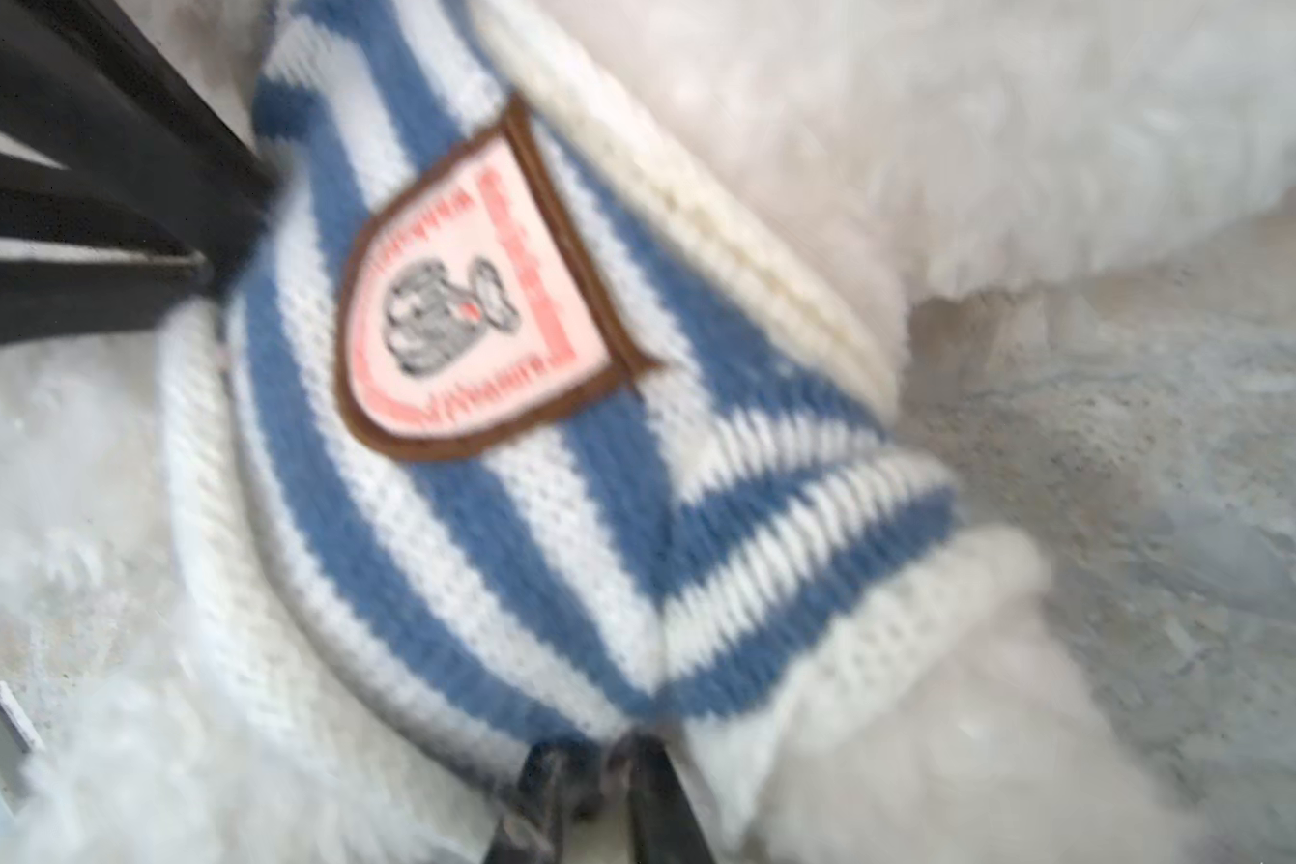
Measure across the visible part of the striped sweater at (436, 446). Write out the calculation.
Physical span ≈ 5.8 cm
Opposite edges: (275, 587), (674, 241)
Span in pixels = √((674 - 275)² + (587 - 241)²) = 528 px
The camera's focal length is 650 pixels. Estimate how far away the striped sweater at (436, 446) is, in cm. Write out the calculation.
Depth = focal length × physical span / span in pixels = 650 × 5.8 / 528 = 7.1 cm
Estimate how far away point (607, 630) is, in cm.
7.0
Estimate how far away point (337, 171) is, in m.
0.08
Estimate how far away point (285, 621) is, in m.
0.07
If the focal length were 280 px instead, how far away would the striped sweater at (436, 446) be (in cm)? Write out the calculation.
Depth = focal length × physical span / span in pixels = 280 × 5.8 / 528 = 3.1 cm
